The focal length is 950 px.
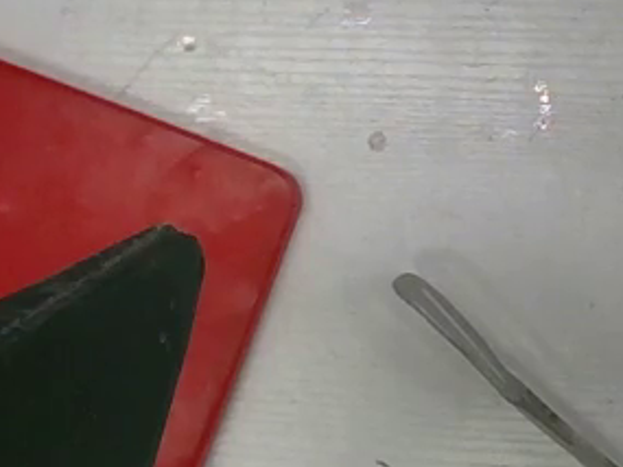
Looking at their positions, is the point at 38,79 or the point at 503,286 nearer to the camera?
the point at 503,286

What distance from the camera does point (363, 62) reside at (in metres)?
0.34

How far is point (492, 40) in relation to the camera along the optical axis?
0.34 m

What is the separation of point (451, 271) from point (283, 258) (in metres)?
0.06

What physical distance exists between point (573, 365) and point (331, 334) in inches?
3.50

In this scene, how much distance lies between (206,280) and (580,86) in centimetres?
15.2

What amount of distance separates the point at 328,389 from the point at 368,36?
13.0 cm

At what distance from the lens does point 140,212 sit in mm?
358

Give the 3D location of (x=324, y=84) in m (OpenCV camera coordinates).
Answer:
(0.006, -0.055, 0.348)

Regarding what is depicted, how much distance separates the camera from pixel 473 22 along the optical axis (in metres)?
0.34

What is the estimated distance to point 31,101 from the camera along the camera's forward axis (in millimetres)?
364

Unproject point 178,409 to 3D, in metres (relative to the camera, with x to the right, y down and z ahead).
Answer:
(-0.045, 0.062, 0.361)

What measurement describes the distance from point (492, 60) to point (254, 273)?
0.378 ft

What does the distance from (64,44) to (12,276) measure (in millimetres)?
86

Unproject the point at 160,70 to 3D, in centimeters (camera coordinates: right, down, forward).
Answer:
(-5.3, -6.0, 35.9)

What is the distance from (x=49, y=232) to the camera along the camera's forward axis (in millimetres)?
365

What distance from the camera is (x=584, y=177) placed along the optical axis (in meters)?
0.33

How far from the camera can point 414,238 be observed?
346 mm

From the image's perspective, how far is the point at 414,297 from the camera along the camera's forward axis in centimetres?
34.7
